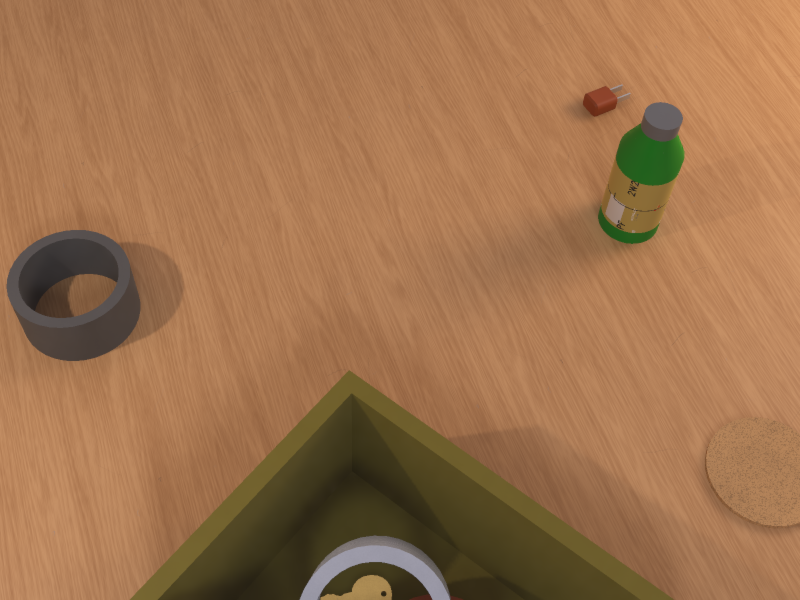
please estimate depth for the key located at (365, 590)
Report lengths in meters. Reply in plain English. The key located at (365, 590) sits about 0.724m away.
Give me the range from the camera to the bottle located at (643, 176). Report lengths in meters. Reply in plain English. That's 0.843m.
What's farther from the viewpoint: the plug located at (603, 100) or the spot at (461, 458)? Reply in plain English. My answer is the plug located at (603, 100).
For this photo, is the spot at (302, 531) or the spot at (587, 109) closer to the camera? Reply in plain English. That's the spot at (302, 531).
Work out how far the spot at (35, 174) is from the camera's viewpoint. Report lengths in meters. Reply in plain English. It's 0.934m away.
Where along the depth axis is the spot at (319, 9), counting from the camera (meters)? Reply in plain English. About 1.072m.
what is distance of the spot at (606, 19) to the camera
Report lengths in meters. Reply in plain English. The depth is 1.079m.
